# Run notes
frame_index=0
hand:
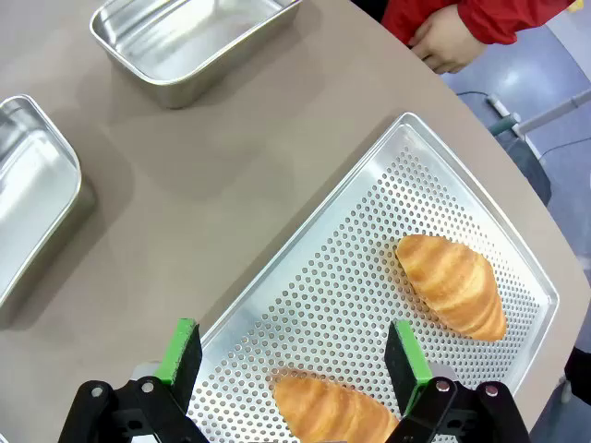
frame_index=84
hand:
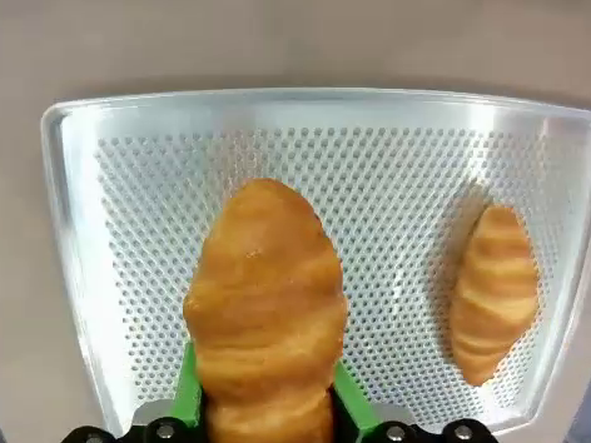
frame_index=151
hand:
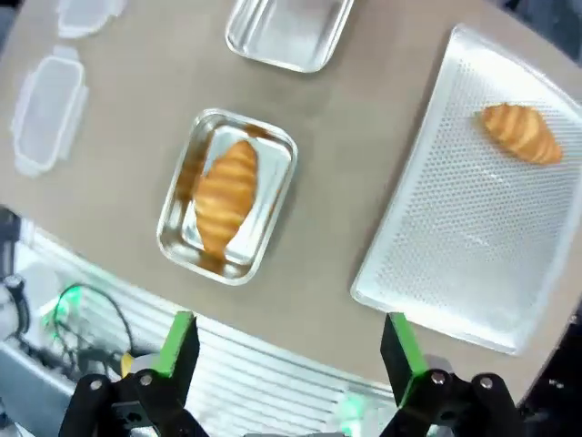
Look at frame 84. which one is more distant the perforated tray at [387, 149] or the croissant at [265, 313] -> the perforated tray
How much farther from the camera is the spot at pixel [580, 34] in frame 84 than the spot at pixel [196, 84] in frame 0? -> 3.7 cm
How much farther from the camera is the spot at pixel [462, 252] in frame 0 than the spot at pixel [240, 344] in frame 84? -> 14.9 cm
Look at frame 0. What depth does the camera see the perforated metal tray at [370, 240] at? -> 28.5 cm
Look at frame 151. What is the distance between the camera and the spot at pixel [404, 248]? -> 41.2 cm
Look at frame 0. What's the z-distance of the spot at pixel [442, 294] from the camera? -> 25.2 cm
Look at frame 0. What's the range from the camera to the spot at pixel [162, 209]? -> 25.3 cm
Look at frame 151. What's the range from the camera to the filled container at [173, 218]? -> 38.8 cm
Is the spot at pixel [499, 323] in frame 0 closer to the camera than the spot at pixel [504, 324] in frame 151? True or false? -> true
